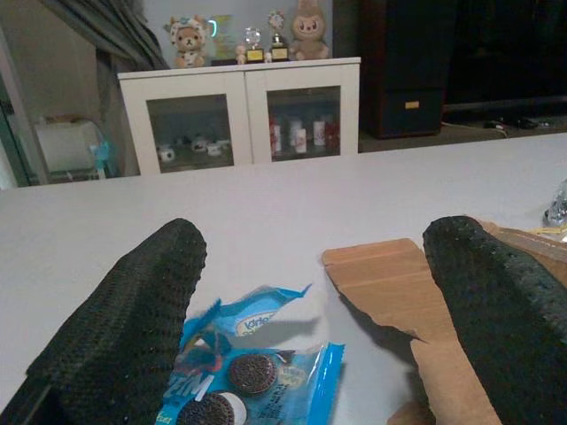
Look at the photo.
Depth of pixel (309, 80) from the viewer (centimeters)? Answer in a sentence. Pixel (309, 80) appears at a camera distance of 108.8 cm.
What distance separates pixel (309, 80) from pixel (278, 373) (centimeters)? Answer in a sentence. The distance of pixel (309, 80) from pixel (278, 373) is about 101.4 cm.
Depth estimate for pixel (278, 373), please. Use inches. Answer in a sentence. Along the camera's viewing axis, pixel (278, 373) is 8.1 in out.
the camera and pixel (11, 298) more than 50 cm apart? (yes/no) No.
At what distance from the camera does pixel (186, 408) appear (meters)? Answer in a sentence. The range from the camera to pixel (186, 408) is 0.187 m.
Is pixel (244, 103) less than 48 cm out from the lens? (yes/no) No.
